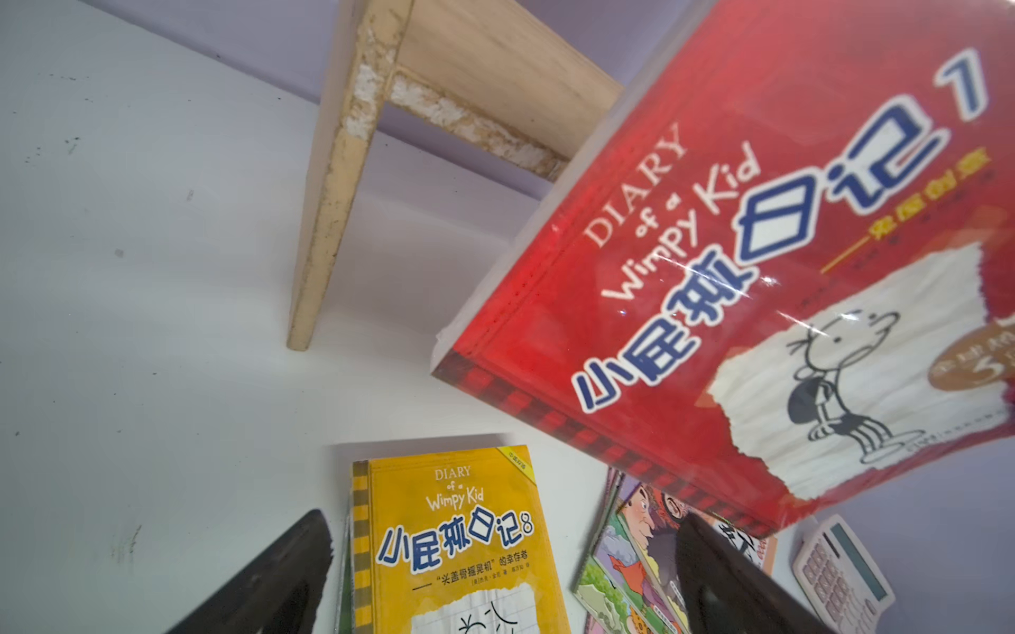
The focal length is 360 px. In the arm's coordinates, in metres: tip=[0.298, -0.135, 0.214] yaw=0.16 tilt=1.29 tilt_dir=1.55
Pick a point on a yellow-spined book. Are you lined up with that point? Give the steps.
Yellow-spined book: at (452, 558)
Where the gripper would land if it went straight down: (337, 614)
Offset right in the image ≈ 0.061 m
Offset up in the image ≈ 0.031 m
Image right, in the arm's axes = (cos(yaw), sin(yaw)) = (cos(0.16), sin(0.16)) = (0.987, 0.159)
Image up, in the arm's axes = (-sin(yaw), cos(yaw)) = (-0.159, 0.987)
Move = offset right · image right + offset up · image up = 0.061 · (0.987, 0.159) + 0.031 · (-0.159, 0.987) = (0.055, 0.040) m
Goal = tip + move = (0.298, -0.135) + (0.055, 0.040) = (0.353, -0.095) m
Distance to move = √(0.055² + 0.040²) = 0.068 m
Lined up (within 0.02 m)? 0.068 ≥ 0.02, so no
